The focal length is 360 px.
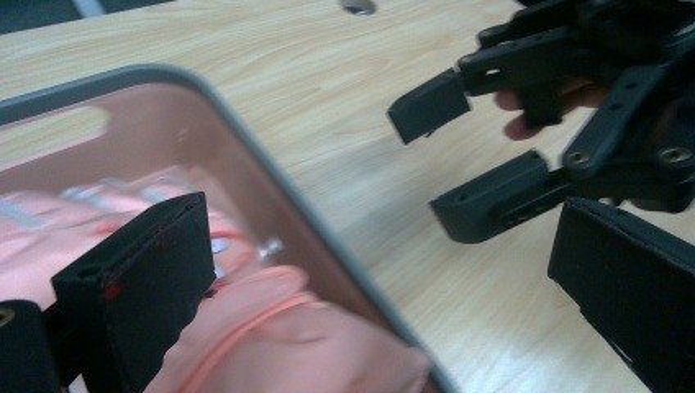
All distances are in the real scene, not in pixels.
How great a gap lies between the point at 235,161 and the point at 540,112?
0.564ft

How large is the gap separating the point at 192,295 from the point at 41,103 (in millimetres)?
187

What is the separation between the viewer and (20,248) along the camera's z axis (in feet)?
0.60

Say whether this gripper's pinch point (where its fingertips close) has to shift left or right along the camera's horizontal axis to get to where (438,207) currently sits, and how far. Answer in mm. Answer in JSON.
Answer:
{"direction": "right", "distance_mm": 23}

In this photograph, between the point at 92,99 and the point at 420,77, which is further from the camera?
the point at 420,77

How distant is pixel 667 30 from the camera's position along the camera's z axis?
0.406 ft

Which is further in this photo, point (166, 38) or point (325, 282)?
point (166, 38)

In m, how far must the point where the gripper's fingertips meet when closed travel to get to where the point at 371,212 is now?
0.17

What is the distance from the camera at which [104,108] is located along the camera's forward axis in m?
0.21

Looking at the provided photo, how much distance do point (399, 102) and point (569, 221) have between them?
0.382ft

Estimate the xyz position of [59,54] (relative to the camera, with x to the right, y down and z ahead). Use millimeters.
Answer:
(-259, -128, 318)

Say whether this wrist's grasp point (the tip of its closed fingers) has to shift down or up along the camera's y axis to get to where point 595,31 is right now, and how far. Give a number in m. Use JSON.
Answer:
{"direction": "up", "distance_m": 0.073}

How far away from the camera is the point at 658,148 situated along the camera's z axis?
0.10 m

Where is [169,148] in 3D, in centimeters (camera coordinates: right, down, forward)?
(-12.8, -3.5, 25.7)

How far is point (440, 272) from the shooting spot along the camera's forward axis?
268 millimetres

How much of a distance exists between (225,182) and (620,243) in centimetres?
23.1

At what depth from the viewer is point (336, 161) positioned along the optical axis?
309 mm

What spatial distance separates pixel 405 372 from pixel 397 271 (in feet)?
0.41

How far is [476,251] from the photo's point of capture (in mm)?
285

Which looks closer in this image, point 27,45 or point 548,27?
point 548,27

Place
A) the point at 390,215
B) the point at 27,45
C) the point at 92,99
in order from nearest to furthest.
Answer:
1. the point at 92,99
2. the point at 390,215
3. the point at 27,45

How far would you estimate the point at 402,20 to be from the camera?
454 mm

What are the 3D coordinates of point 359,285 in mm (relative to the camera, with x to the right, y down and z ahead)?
(6, 41, 162)

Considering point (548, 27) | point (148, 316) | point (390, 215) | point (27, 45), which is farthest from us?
point (27, 45)

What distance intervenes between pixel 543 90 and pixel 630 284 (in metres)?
0.13

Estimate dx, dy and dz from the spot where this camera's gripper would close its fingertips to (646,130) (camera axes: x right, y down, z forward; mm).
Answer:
(88, -28, 3)

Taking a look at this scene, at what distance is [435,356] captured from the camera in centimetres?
23.4
